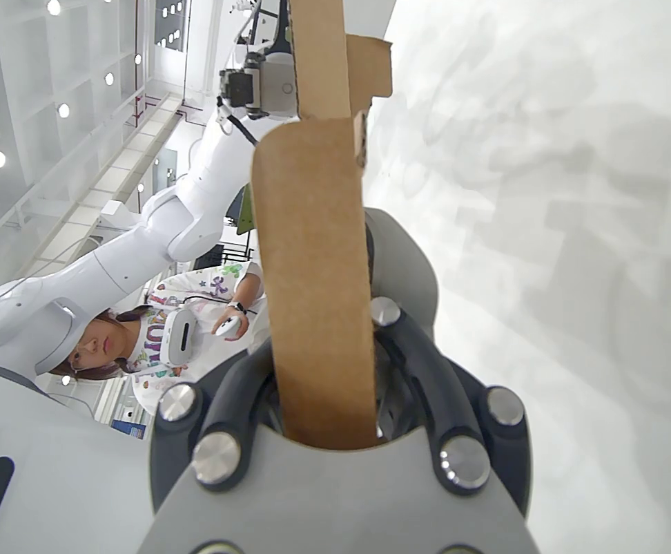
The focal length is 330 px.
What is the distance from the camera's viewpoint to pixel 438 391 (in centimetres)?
7.3

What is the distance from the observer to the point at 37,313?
48.2cm

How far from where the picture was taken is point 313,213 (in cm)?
7.1

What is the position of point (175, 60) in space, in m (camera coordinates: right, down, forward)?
(-3.277, -4.334, 6.116)

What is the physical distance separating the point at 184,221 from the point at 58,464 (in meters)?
0.324

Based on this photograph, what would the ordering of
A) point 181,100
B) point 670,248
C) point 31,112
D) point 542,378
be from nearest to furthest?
point 670,248
point 542,378
point 31,112
point 181,100

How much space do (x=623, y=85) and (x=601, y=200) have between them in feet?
0.216

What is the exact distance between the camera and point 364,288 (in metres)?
0.075

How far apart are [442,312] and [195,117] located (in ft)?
24.317

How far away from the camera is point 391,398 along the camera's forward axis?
0.090 m

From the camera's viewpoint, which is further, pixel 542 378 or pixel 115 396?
pixel 115 396

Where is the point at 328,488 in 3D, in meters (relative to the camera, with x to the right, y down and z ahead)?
(-0.001, 0.037, 0.061)

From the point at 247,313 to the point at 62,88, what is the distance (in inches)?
252.17

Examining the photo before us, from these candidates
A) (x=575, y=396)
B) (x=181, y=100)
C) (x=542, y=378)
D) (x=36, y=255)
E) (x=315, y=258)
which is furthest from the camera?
(x=181, y=100)

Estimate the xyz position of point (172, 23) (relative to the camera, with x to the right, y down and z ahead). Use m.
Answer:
(-3.222, -4.867, 5.726)

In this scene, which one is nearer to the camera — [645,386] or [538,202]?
[645,386]

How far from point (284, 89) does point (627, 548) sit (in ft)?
1.174

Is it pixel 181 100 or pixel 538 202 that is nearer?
pixel 538 202

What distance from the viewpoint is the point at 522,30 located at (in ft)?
0.717

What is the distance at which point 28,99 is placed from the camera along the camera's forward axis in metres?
4.354

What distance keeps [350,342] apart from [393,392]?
2.3 cm

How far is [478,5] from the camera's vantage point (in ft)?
0.880

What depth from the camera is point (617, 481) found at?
0.158 meters
